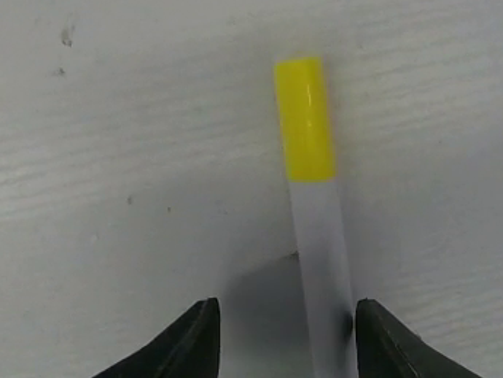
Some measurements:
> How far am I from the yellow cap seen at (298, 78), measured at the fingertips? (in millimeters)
52
